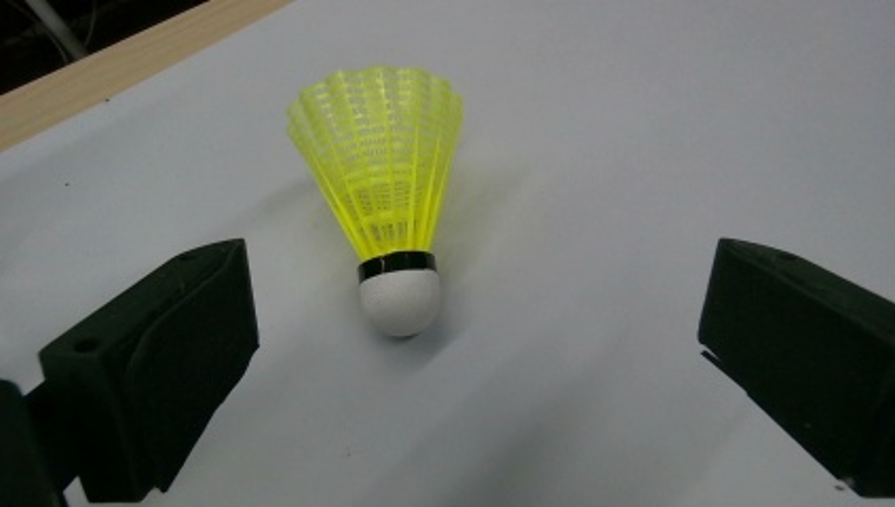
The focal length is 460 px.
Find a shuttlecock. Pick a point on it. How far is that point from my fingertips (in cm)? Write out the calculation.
Where the fingertips would meet: at (486, 284), depth ≈ 11.4 cm
Shuttlecock: at (385, 201), depth ≈ 14.7 cm
Ahead = object depth - fingertip depth = 14.7 - 11.4 = 3.3 cm
Right of the fingertips ≈ -3.0 cm
Down from the fingertips ≈ -2.4 cm
Distance = sqrt(ahead^2 + right^2 + down^2) = sqrt(3.3^2 + (-3.0)^2 + (-2.4)^2) = 5.1 cm
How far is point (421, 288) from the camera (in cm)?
14.5
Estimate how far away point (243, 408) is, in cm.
14.9
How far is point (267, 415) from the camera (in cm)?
14.7
